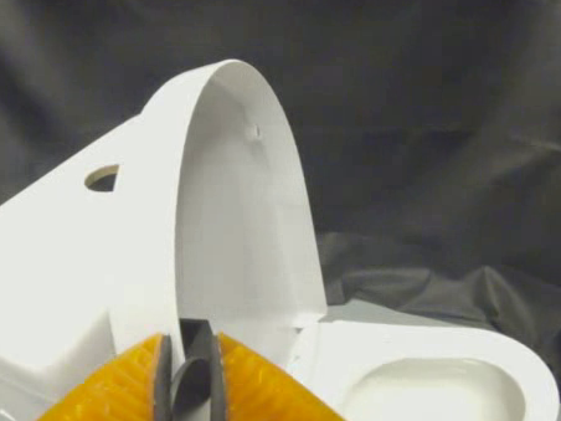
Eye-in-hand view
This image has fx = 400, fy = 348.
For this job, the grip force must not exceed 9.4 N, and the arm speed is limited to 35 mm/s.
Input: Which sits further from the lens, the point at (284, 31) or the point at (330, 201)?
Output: point at (330, 201)
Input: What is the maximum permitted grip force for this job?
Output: 9.4 N
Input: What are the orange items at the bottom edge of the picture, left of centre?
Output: They appear to be the fingers of the gripper.
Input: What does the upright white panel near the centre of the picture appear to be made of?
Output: It appears to be made of smooth plastic.
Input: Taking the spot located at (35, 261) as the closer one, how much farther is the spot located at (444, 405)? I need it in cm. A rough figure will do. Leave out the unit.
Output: 33
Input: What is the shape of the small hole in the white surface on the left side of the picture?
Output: The hole is oval in shape.
